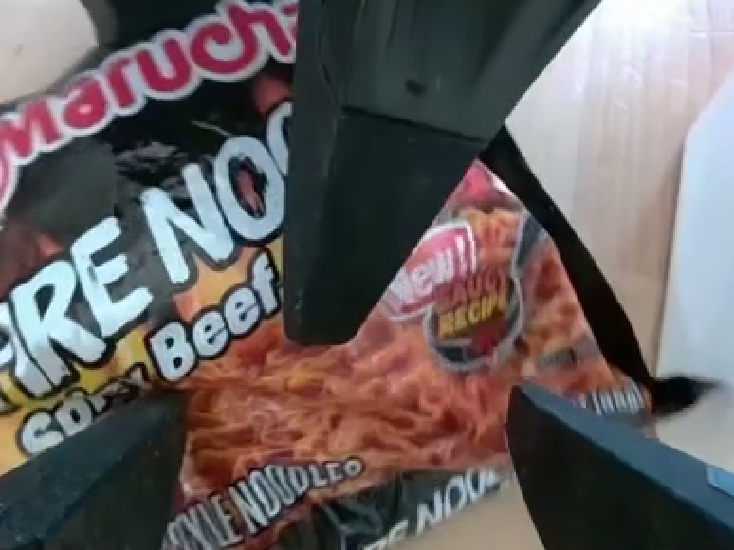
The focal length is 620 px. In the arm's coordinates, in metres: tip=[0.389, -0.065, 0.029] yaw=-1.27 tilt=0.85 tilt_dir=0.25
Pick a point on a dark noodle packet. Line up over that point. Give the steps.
Dark noodle packet: at (243, 313)
Spot straight below the gripper: (343, 408)
Offset right in the image ≈ -0.018 m
Offset up in the image ≈ 0.012 m
Image right, in the arm's axes = (cos(yaw), sin(yaw)) = (cos(-1.27), sin(-1.27)) = (0.296, -0.955)
Image up, in the arm's axes = (-sin(yaw), cos(yaw)) = (0.955, 0.296)
Move = offset right · image right + offset up · image up = -0.018 · (0.296, -0.955) + 0.012 · (0.955, 0.296) = (0.006, 0.021) m
Goal = tip + move = (0.389, -0.065) + (0.006, 0.021) = (0.395, -0.044) m
Distance to move = √(0.006² + 0.021²) = 0.022 m
Lined up already (within 0.02 m)? 0.022 ≥ 0.02, so no
